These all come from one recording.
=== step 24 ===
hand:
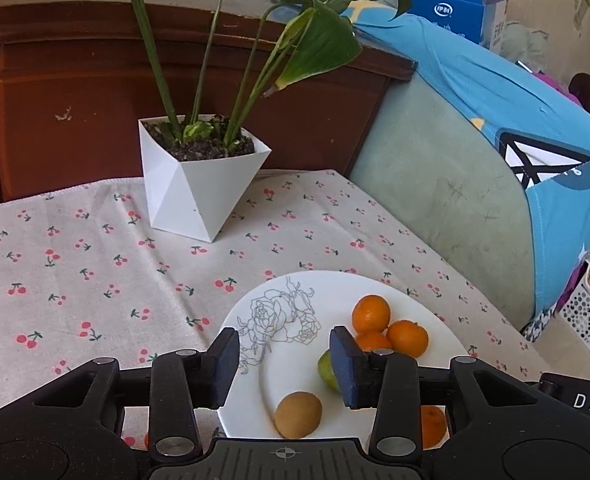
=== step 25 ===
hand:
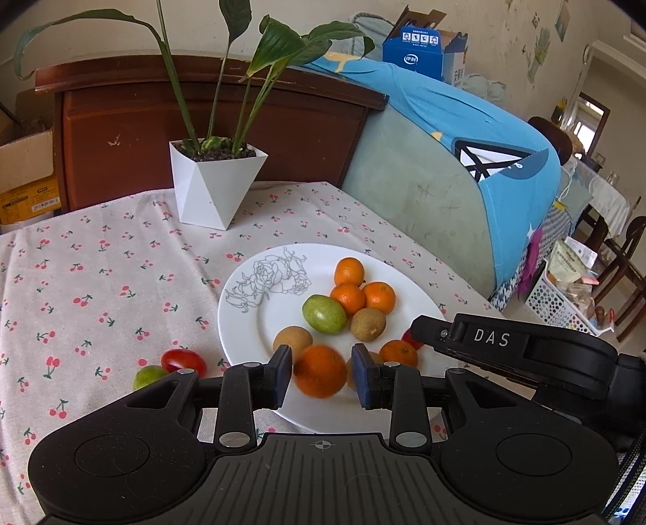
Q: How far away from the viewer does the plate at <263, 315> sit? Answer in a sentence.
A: It's about 23.3 cm away.
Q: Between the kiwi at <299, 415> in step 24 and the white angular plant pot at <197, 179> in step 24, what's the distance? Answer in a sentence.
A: The distance is about 17.4 cm.
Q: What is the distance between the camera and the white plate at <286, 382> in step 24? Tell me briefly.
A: About 23.0 cm from the camera.
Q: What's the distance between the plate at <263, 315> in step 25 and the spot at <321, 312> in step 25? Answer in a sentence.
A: They're about 4.7 cm apart.
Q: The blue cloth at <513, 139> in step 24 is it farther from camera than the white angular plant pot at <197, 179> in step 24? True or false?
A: true
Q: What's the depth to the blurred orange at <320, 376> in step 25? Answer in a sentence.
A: Its depth is about 14.0 cm.
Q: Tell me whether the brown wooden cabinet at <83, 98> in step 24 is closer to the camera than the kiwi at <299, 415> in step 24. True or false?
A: false
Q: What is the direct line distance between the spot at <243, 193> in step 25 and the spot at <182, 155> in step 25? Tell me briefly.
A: Around 7.9 cm, point to point.
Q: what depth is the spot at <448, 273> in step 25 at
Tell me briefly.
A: 37.0 cm.
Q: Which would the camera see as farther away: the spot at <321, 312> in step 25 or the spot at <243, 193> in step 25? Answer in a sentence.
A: The spot at <243, 193> in step 25 is further.
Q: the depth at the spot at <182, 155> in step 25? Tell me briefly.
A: About 25.3 cm from the camera.
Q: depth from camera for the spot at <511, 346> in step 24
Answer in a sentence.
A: I'd say 32.1 cm.
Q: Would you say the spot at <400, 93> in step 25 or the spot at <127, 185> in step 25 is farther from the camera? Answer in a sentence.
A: That would be the spot at <400, 93> in step 25.
